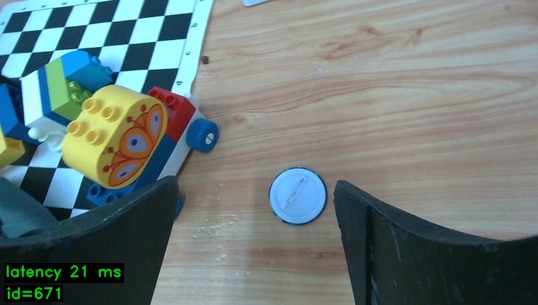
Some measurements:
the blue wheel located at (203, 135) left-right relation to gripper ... Left
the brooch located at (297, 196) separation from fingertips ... 61 millimeters
